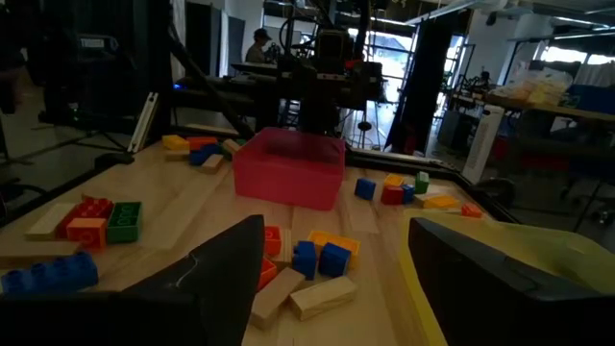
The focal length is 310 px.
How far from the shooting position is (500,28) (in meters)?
4.51

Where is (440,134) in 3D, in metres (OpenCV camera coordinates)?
(2.012, -0.634, 4.860)

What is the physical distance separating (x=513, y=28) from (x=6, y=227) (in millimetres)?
5683

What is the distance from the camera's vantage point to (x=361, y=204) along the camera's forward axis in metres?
0.57

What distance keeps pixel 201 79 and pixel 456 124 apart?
14.978 feet

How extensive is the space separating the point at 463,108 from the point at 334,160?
457.4 cm

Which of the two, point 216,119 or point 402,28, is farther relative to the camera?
point 402,28

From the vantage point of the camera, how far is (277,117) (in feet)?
3.59

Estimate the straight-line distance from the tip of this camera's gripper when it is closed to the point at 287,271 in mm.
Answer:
251

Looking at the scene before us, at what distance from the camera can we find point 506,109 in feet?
9.97

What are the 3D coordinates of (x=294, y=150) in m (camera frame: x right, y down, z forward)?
(-0.038, -0.056, 0.718)

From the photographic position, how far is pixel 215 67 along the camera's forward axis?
5.01 metres

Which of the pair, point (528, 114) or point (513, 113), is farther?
point (513, 113)

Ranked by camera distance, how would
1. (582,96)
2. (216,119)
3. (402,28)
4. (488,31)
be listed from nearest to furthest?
(216,119), (582,96), (402,28), (488,31)

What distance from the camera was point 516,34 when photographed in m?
4.47

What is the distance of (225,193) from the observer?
528mm

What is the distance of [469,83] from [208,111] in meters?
4.50

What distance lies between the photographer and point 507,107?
290.8 cm

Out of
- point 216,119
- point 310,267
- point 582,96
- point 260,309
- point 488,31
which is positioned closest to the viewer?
point 260,309

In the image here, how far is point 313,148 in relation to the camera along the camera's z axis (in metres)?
0.71

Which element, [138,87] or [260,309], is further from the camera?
[138,87]

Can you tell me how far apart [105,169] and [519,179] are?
3591 mm

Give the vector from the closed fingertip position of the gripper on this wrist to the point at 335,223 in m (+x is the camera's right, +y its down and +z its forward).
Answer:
(0.028, 0.057, 0.380)

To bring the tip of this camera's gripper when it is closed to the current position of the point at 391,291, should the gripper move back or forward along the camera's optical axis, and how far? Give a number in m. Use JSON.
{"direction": "forward", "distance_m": 0.249}

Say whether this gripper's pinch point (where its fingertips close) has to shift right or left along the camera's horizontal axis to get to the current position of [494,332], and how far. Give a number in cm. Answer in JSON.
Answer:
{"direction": "right", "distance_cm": 2.8}

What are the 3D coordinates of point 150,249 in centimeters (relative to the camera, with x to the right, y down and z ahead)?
(-18.8, 8.7, 36.4)

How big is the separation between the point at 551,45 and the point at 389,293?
17.912 feet
